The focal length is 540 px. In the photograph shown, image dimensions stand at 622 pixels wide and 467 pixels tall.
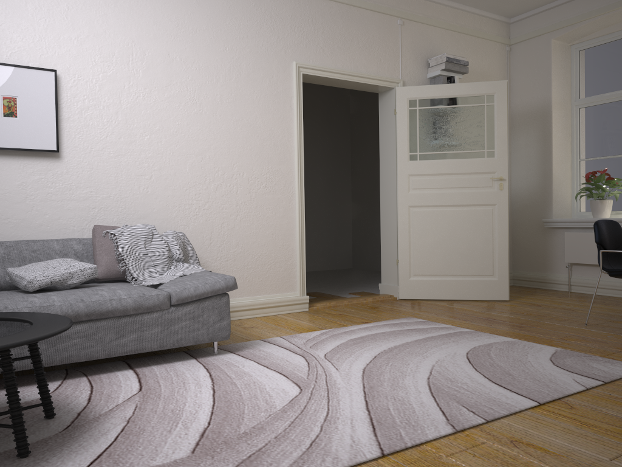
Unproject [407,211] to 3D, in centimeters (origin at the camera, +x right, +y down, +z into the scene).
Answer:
(77, -23, 548)

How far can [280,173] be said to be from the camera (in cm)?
481

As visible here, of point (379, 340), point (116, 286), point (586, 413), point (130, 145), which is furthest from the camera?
point (130, 145)

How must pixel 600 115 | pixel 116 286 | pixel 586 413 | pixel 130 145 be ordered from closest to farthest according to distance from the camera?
pixel 586 413
pixel 116 286
pixel 130 145
pixel 600 115

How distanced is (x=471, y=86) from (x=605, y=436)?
13.1ft

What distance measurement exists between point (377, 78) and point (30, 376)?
396 cm

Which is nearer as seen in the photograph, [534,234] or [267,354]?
[267,354]

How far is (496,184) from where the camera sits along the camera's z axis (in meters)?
5.31

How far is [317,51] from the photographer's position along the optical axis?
5013 mm

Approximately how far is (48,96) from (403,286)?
3.55m

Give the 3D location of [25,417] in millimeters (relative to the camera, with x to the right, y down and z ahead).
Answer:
(-1320, 789, 2317)

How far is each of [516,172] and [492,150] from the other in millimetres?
1347

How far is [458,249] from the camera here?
5394 millimetres

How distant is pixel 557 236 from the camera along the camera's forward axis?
606cm

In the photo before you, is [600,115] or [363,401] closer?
[363,401]

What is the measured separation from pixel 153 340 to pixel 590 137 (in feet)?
17.3

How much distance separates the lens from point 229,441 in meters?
2.03

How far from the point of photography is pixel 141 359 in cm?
326

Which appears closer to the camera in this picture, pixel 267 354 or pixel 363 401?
pixel 363 401

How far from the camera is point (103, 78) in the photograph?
157 inches

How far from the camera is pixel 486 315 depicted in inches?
181

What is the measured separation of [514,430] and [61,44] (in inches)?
150

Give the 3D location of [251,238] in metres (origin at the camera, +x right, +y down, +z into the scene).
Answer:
(-0.70, 0.04, 4.67)
